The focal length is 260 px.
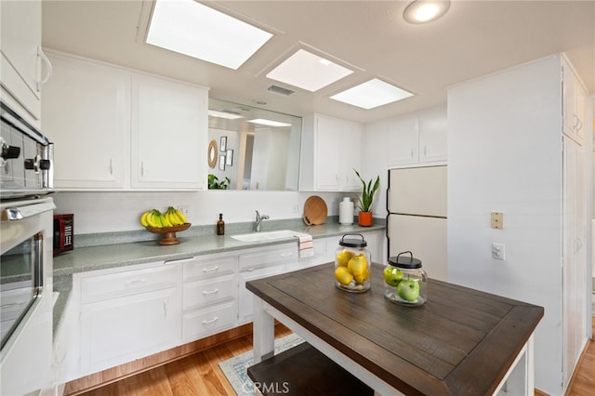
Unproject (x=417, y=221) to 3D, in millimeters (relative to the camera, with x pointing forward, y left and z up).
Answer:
(3010, -1392, -274)

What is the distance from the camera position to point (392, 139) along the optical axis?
335 cm

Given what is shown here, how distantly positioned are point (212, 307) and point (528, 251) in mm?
2416

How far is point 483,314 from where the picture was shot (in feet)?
3.36

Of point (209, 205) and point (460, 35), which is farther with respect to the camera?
point (209, 205)

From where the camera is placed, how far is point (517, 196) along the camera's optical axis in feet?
6.15

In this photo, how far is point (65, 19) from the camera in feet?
4.65

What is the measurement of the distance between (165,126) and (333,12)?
157cm

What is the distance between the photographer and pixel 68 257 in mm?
1779

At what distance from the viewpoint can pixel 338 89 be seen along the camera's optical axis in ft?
7.82

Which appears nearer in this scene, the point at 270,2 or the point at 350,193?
the point at 270,2

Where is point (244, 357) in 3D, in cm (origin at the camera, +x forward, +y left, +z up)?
(211, 43, -129)

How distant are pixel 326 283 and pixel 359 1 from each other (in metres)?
1.41

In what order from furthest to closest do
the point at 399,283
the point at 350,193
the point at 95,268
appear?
1. the point at 350,193
2. the point at 95,268
3. the point at 399,283

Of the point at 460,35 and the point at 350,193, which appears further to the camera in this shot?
the point at 350,193

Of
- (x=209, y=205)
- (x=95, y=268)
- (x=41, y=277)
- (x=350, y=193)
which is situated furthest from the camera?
(x=350, y=193)

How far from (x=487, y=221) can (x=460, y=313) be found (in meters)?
1.34

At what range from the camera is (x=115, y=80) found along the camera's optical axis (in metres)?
1.95

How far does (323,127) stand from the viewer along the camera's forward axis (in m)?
3.30

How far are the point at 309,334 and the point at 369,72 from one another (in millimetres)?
1888

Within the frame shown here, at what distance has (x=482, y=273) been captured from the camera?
2.06 metres

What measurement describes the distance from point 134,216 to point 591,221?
4.18m

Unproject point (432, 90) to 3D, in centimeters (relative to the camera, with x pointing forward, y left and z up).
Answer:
(240, -125, 99)
